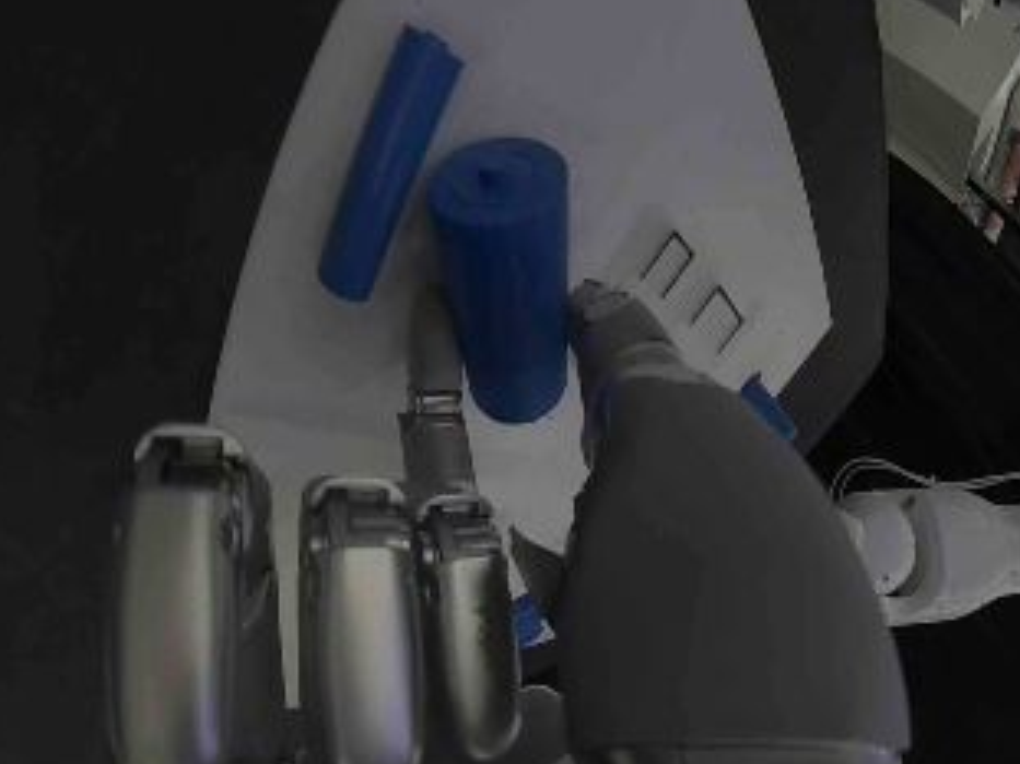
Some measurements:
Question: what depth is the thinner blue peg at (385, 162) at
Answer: Roughly 8.2 centimeters.

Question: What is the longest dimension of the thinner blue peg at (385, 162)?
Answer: Roughly 4.9 centimeters.

